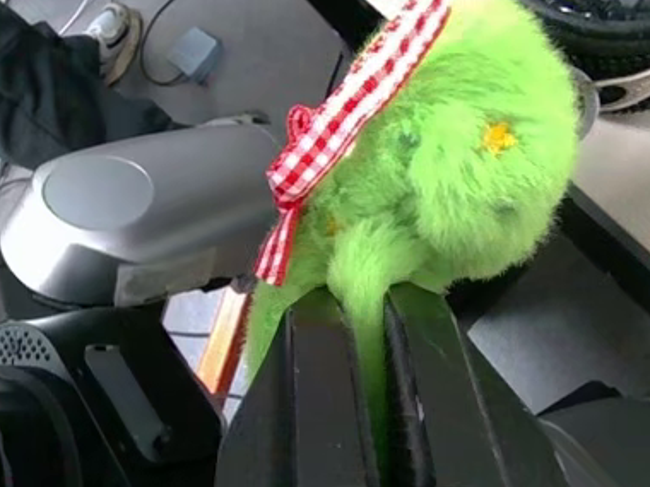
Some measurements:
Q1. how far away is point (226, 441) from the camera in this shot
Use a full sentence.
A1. The distance from the camera to point (226, 441) comes out to 6.7 cm.

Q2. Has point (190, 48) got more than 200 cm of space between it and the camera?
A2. Nope.

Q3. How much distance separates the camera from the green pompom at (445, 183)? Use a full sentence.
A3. The z-distance from the camera to the green pompom at (445, 183) is 8.7 cm.

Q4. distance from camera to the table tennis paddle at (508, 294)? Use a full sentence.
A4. I can't spot any table tennis paddle.

